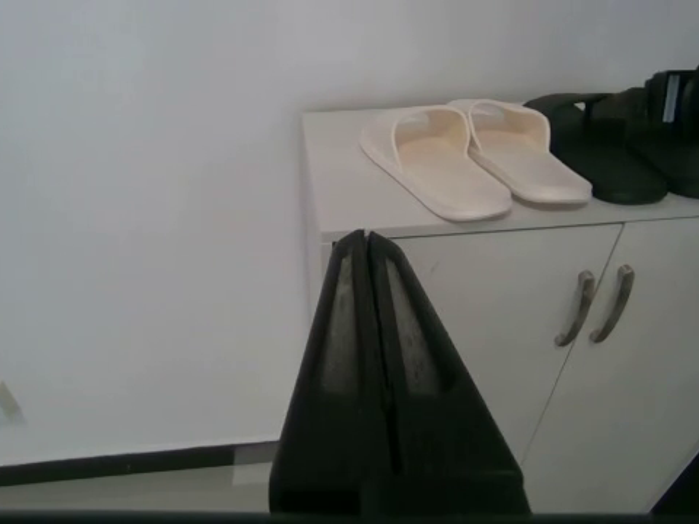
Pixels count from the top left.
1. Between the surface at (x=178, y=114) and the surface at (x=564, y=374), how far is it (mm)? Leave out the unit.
482
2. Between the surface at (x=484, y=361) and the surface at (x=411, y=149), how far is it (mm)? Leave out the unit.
202
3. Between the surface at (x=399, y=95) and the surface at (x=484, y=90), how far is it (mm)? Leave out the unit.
101
